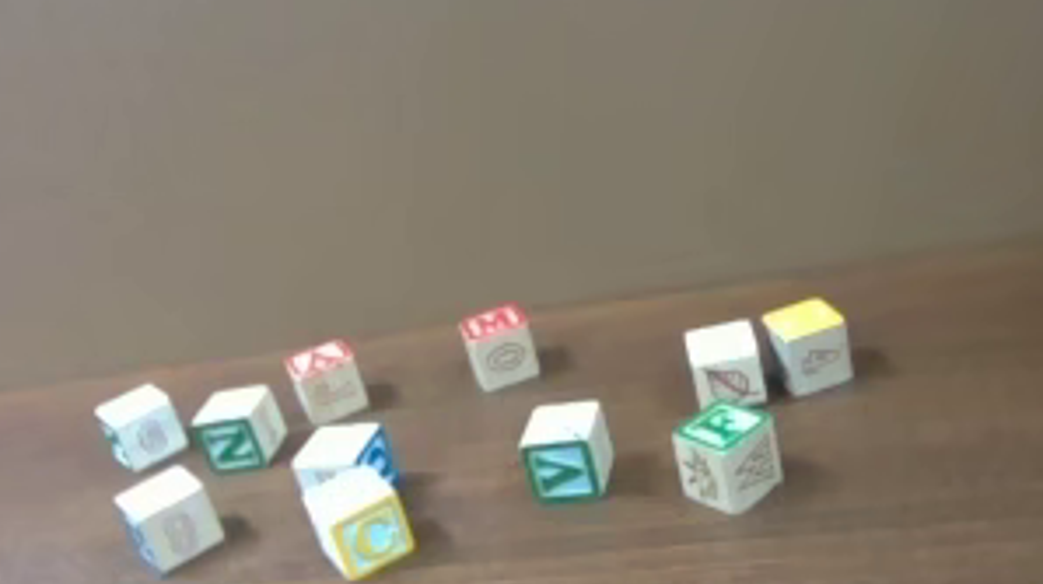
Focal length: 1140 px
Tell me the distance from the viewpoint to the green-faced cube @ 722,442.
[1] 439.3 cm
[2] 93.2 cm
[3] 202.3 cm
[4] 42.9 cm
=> 4
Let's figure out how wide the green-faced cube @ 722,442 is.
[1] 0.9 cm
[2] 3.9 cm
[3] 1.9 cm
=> 2
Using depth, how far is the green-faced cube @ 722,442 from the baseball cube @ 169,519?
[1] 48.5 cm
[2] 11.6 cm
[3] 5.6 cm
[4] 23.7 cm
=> 4
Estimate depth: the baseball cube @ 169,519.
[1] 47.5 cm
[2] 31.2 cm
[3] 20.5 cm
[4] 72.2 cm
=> 1
